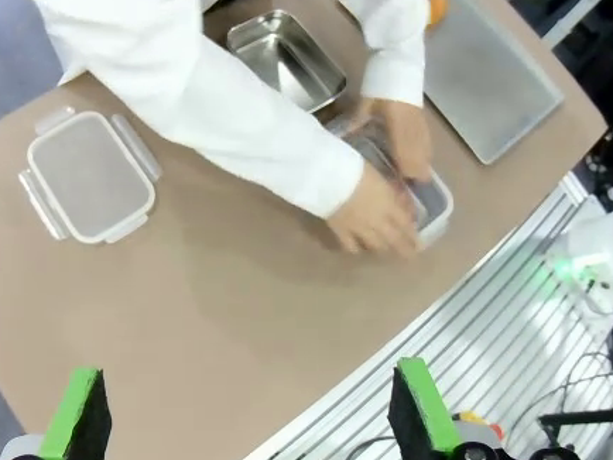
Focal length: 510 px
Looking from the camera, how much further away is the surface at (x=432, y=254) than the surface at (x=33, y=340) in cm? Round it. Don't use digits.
Eighteen centimetres

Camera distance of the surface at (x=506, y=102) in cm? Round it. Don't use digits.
Ninety-one centimetres

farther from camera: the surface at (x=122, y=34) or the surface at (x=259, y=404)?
The surface at (x=259, y=404)

